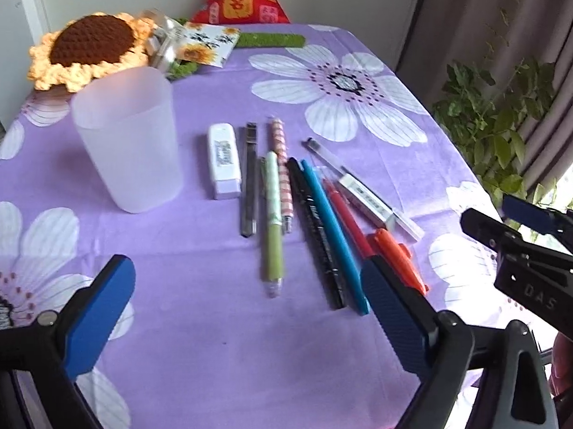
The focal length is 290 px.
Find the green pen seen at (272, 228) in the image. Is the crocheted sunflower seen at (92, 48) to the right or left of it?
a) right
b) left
b)
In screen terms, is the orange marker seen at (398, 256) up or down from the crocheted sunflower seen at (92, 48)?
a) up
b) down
b)
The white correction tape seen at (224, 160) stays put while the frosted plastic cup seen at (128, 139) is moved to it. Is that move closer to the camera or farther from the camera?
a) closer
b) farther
b)
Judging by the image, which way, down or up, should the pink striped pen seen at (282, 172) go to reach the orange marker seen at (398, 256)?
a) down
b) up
a)
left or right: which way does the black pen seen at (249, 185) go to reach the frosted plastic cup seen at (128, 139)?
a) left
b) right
a)
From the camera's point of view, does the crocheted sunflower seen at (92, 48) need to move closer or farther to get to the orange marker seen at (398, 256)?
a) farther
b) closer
b)
